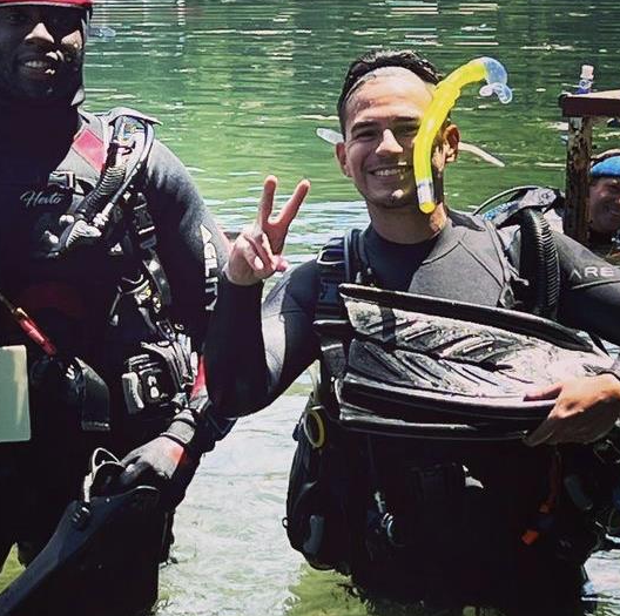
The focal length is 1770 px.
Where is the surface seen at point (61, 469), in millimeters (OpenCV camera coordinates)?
(-619, 404, 4411)

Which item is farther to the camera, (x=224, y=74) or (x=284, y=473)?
(x=224, y=74)

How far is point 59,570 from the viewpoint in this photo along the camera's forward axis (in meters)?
4.16

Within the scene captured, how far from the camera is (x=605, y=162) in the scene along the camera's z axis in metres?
8.40

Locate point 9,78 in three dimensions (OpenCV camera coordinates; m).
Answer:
(-0.73, -0.56, 4.29)

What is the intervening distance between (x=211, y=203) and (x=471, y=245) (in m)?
5.77

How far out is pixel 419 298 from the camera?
386 centimetres

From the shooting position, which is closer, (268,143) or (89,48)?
(268,143)

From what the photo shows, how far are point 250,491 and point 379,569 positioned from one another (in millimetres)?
1653

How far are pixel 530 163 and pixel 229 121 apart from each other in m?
2.47

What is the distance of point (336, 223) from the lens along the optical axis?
30.8ft

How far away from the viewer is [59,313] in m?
4.31

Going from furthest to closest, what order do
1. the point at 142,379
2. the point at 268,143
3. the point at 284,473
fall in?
the point at 268,143, the point at 284,473, the point at 142,379

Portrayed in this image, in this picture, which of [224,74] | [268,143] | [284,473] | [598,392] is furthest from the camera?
[224,74]

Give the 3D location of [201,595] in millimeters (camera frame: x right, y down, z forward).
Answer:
(-294, 777, 4803)

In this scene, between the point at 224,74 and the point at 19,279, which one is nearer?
the point at 19,279

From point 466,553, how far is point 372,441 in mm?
322

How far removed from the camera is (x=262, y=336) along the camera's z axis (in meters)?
3.84

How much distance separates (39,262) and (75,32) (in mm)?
584

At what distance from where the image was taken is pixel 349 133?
158 inches

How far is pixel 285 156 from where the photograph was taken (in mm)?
11309

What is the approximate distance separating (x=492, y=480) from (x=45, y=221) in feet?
4.12

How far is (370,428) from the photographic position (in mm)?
3777
